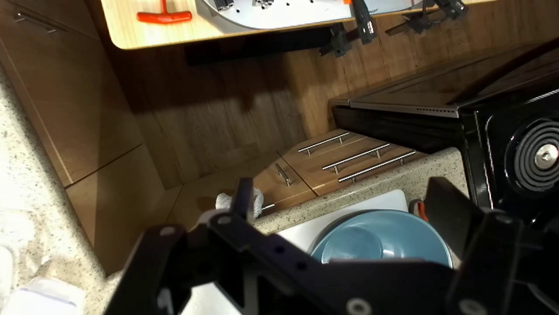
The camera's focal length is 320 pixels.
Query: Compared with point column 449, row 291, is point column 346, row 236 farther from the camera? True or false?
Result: true
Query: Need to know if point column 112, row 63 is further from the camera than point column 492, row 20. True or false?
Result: false
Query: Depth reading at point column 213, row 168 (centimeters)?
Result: Around 146.2 cm.
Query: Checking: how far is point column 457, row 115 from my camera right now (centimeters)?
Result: 67.5 cm, roughly.
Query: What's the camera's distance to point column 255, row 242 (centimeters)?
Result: Depth: 9.5 cm.
